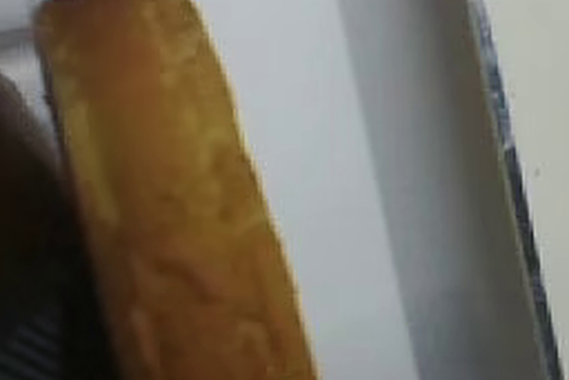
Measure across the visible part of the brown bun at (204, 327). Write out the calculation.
Actual span ≈ 1.7 cm
Edge pixels: (115, 348), (297, 307)
Span in the image = √((297 - 115)² + (348 - 307)²) = 187 px
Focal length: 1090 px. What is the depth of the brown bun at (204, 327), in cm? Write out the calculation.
Depth = focal length × actual span / span in the image = 1090 × 1.7 / 187 = 9.9 cm
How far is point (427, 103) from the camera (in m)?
0.22
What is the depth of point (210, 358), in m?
0.10
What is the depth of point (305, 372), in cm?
10.7
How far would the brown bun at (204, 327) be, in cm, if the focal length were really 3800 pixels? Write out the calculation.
Depth = focal length × actual span / span in the image = 3800 × 1.7 / 187 = 34.5 cm
